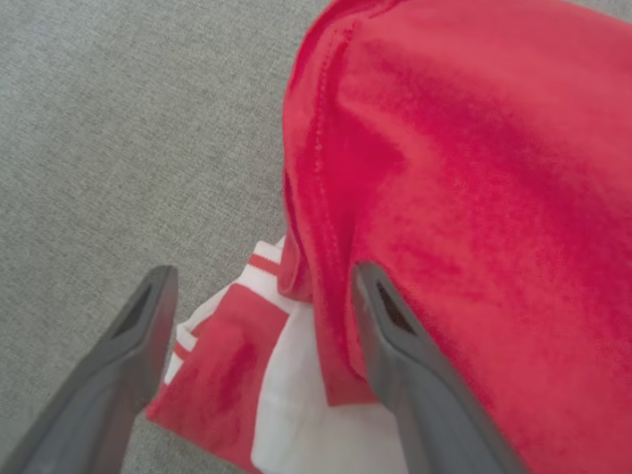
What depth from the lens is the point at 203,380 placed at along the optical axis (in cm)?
12.3

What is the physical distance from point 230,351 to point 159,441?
0.121 ft

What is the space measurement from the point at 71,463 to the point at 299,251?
0.079 m

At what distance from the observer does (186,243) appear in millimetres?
149

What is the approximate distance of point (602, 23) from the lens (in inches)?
5.45

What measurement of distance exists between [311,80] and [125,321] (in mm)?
93

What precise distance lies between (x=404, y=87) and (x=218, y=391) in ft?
0.345

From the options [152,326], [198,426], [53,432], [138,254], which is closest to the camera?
[53,432]

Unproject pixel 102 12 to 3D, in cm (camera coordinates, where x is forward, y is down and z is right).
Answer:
(19.6, -10.2, -9.7)

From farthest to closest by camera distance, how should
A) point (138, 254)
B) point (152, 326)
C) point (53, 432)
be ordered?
point (138, 254), point (152, 326), point (53, 432)

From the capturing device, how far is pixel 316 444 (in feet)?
0.366

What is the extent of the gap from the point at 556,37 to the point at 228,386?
141 mm

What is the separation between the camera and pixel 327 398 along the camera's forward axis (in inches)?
4.45

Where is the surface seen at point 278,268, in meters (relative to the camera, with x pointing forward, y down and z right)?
(0.131, 0.009, -0.011)

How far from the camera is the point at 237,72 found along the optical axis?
17.7 cm

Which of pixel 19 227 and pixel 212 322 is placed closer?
pixel 212 322

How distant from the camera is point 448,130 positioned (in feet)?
0.424

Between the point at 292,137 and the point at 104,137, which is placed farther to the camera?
the point at 104,137

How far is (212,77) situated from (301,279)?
9.9 cm

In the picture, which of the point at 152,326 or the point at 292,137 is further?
the point at 292,137

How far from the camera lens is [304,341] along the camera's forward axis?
0.400 feet

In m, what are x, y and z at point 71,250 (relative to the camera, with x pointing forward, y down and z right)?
(0.151, 0.005, -0.088)

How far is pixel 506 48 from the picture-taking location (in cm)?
13.7
